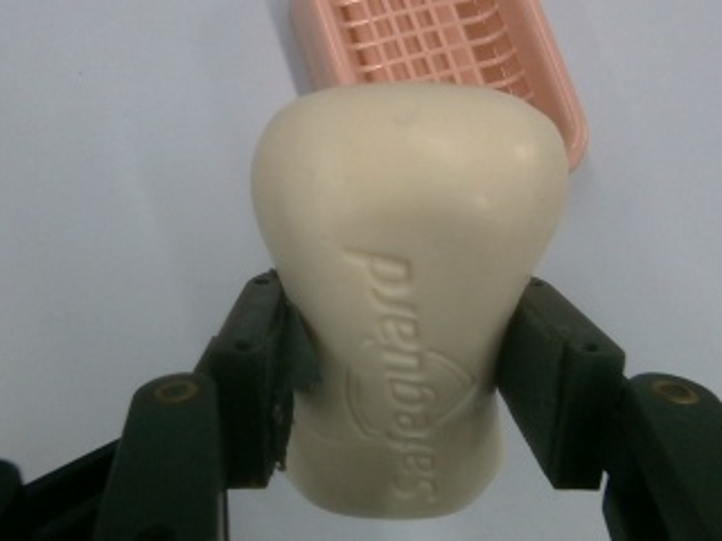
- Tell me the distance between the camera and the dish at (434, 55). (Unit: millimeters) Answer in JSON.
- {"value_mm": 195}
- I'm wondering how far the dish at (434, 55) is from the spot at (199, 424). (Unit: millimeters) Answer in JSON.
- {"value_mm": 177}
- How far away from the viewer does the spot at (199, 424) sit in millimeters? Answer in JSON.
- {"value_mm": 61}
- Is the spot at (438, 499) farther from the camera than the spot at (687, 116), or is it the other way around? Answer in JSON.
- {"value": "spot at (687, 116)"}
- Give the depth of the spot at (91, 350) relative to the camera. (Unit: millimeters) Answer in JSON.
- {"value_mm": 175}
- Can you see whether the spot at (427, 258) or the spot at (161, 140) is farther from the camera? Answer in JSON.
- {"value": "spot at (161, 140)"}
- please estimate depth for the spot at (483, 438)
(Unit: millimeters) Answer in JSON.
- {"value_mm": 94}
- Between the spot at (483, 438) and the spot at (91, 350), how far is it in millimeters? Answer in JSON.
- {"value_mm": 146}
